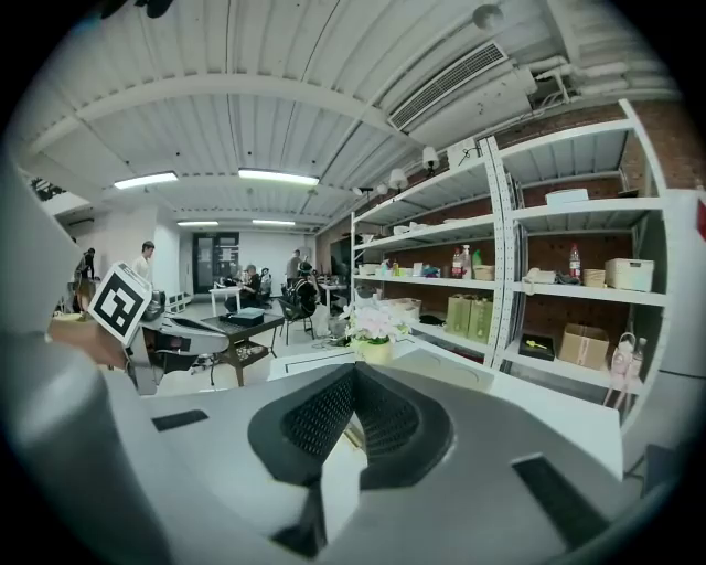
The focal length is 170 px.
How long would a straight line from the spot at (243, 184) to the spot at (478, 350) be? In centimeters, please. Straight line: 434.1 centimeters.
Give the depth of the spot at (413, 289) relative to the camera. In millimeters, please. Depth: 2283 millimeters.
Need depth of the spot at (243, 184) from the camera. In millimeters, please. The spot at (243, 184) sits about 2739 millimeters away.
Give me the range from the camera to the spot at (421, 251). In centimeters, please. About 210.8 centimeters.
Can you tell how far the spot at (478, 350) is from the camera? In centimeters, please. Depth: 94.2 centimeters.
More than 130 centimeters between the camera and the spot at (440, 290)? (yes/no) Yes.
